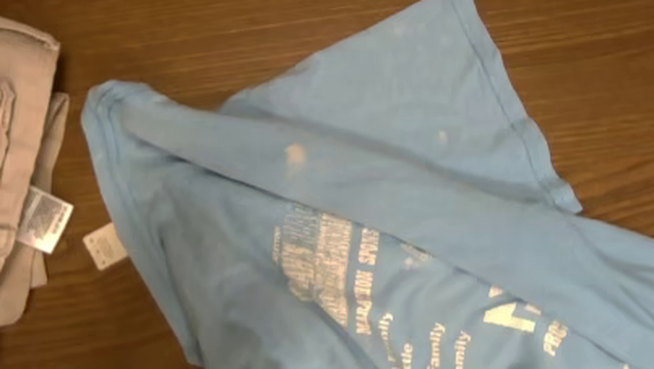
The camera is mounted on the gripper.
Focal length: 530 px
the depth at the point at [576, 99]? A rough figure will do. 17 inches
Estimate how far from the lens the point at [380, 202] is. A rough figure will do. 15 inches
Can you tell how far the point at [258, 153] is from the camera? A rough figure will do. 14 inches
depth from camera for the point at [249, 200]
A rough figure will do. 15 inches
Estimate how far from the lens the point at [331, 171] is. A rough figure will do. 15 inches
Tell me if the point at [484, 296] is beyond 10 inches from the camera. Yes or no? Yes
